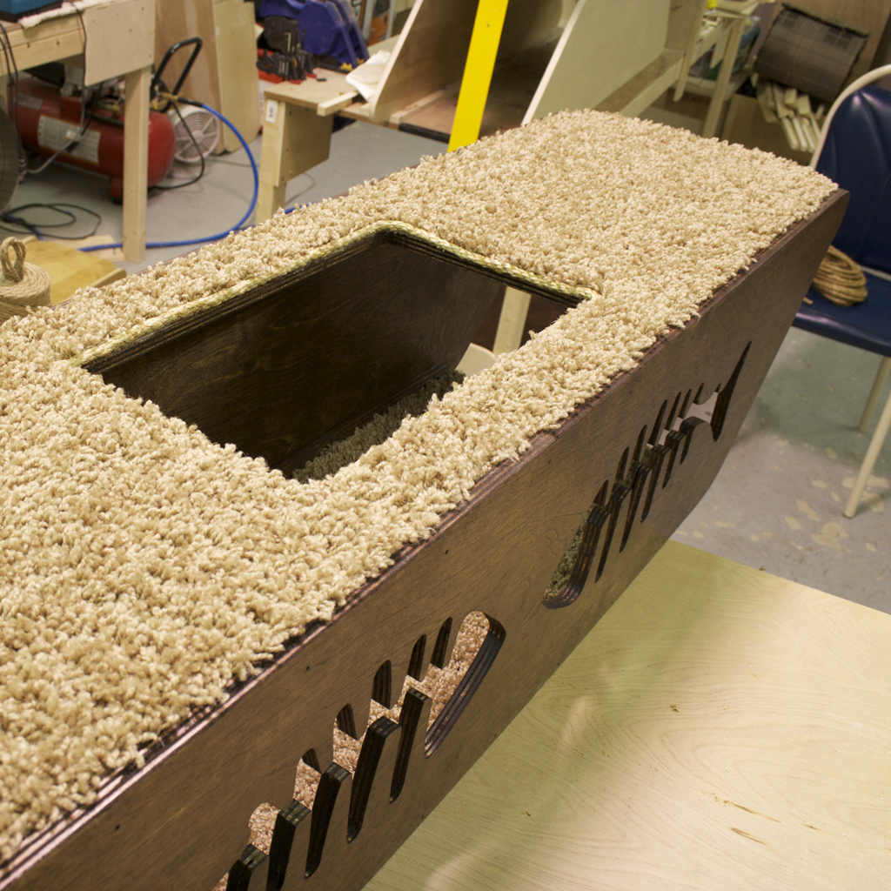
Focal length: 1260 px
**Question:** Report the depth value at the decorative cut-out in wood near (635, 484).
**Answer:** The decorative cut-out in wood near (635, 484) sits about 1094 millimeters away.

